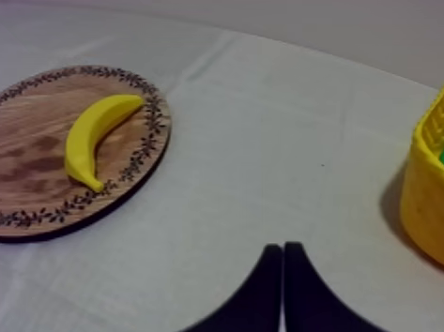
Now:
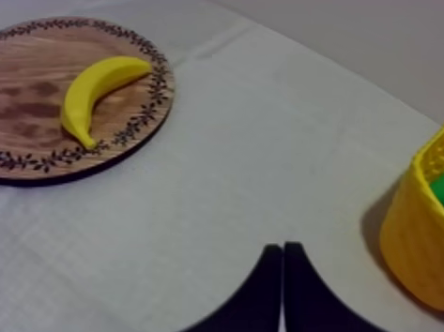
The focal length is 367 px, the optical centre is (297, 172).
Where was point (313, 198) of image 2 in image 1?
[326, 191]
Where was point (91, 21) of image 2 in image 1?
[78, 68]
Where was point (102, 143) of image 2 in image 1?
[110, 182]
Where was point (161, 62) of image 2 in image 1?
[153, 92]
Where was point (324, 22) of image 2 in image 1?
[305, 16]
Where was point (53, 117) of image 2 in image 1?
[60, 168]
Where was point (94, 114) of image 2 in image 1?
[97, 157]
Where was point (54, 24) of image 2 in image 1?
[44, 80]
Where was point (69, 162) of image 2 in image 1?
[82, 208]
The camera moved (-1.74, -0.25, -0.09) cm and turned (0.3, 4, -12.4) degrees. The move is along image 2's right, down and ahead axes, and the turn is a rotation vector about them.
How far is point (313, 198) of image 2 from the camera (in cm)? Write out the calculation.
In image 1: (326, 191)
Lens distortion: small
Corrected for the turn = (326, 191) rotated by (-0.3, -4, 12.4) degrees = (296, 196)
Parallax in x = 296 − 313 = -17 px
Pixels from centre = 296 − 297 = -1 px
Depth = (focal length × move right − pixels from centre × move ahead) ÷ parallax = (367 × (-1.74) − (-1) × (-0.09)) ÷ (-17) = (-638.58 − 0.09) ÷ (-17) = -638.67 ÷ (-17) = 37.6 cm
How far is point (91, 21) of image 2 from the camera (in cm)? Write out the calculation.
In image 1: (78, 68)
Lens distortion: too large to triangulate
Depth ≈ 43.0 cm
